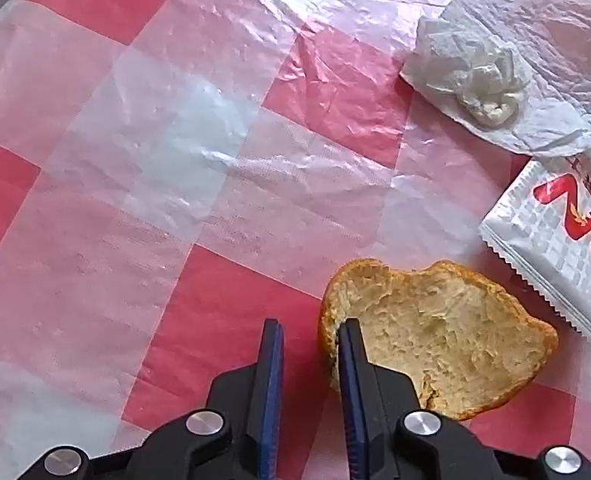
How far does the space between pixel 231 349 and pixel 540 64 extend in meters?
0.218

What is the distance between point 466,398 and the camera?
0.405ft

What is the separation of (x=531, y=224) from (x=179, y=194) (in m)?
0.128

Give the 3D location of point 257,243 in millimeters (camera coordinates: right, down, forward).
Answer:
(-12, 1, 143)

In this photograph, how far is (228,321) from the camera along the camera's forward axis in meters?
0.133

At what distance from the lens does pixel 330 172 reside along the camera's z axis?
158 millimetres

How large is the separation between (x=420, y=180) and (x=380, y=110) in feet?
0.105

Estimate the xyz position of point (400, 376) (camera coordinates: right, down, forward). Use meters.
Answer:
(0.023, 0.030, 0.096)

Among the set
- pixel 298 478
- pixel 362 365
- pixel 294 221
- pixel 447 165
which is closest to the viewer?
pixel 362 365

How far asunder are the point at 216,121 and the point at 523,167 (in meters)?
0.135

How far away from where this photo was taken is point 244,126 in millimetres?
154

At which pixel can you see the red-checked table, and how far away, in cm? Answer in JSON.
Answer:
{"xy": [82, 178], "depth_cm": 13.1}

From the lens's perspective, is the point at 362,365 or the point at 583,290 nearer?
the point at 362,365

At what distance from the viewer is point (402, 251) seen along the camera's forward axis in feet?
0.515

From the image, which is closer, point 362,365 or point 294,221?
point 362,365

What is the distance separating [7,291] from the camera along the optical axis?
114 mm

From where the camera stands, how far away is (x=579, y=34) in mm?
215

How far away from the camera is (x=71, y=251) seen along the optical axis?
0.407 ft
